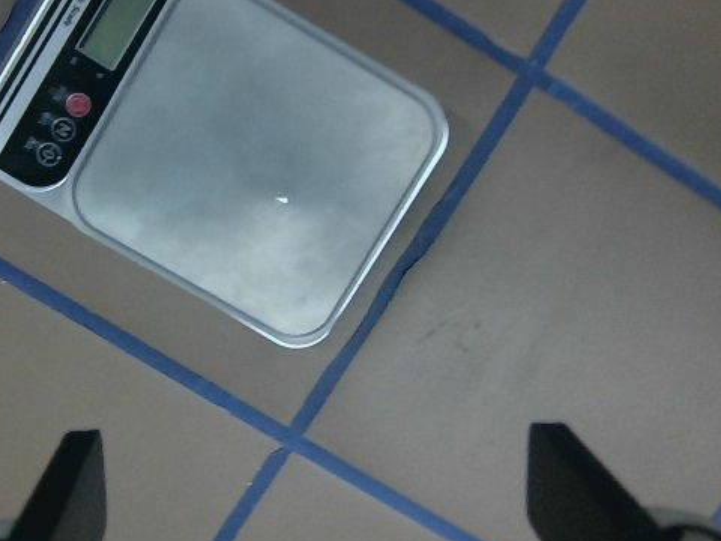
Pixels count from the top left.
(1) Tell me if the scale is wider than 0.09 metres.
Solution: Yes
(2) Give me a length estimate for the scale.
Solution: Approximately 0.201 metres.
